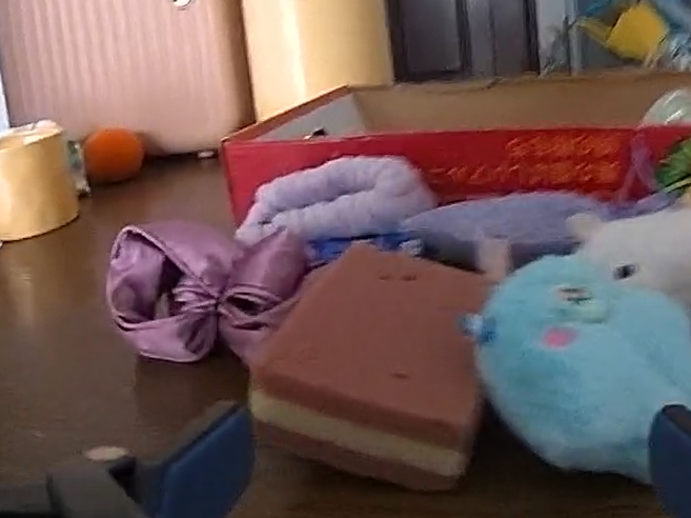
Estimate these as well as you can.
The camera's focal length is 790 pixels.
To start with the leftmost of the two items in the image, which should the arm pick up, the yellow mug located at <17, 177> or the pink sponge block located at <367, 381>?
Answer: the yellow mug
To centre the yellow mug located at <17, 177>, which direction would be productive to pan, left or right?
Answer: left
